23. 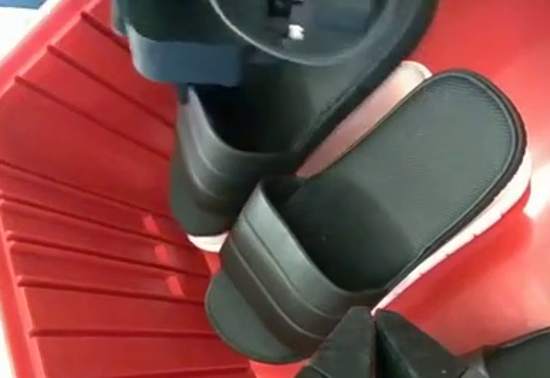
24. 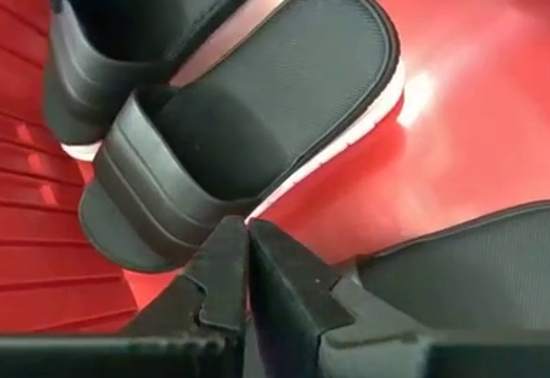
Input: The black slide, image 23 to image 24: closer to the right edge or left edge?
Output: Left edge.
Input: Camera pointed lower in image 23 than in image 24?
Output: No.
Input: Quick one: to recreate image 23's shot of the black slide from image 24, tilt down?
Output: No.
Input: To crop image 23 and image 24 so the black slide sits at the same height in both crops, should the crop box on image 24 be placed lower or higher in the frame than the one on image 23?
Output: Higher.
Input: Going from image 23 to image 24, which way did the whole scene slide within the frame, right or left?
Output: Left.
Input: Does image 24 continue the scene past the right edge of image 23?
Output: Yes.
